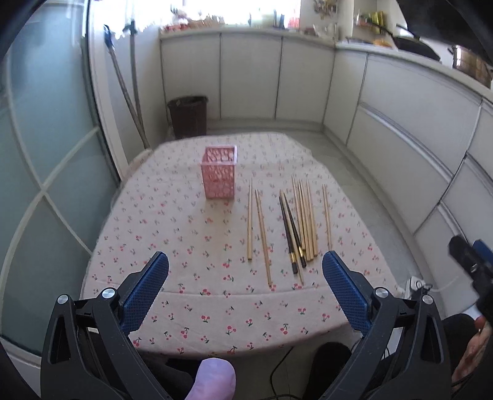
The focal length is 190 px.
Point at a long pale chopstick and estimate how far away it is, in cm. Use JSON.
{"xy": [259, 206], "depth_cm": 42.2}
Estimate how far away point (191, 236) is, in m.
0.358
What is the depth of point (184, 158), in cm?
55.5
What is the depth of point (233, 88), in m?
1.145
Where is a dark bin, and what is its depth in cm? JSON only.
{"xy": [189, 111], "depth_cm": 97.0}
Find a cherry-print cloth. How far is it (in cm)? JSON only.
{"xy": [214, 304], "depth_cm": 26.4}
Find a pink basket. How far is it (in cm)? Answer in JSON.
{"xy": [218, 164], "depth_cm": 37.2}
